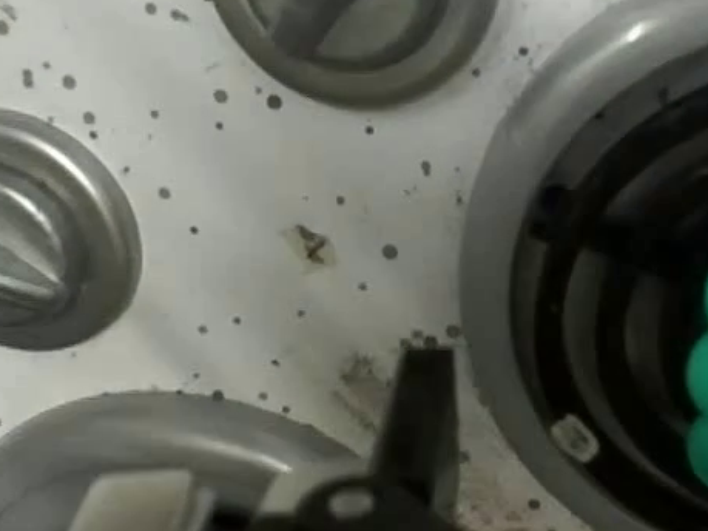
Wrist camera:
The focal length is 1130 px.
The depth of the surface at (391, 328) is 23.7 cm.
Judging by eye, the surface at (0, 273) is 24.1 cm from the camera.
In the real scene, the surface at (364, 257) and the surface at (637, 414) are separated by 6.4 cm, point to point.
distance from the surface at (219, 226) to the surface at (391, 328) is roughly 4.0 cm
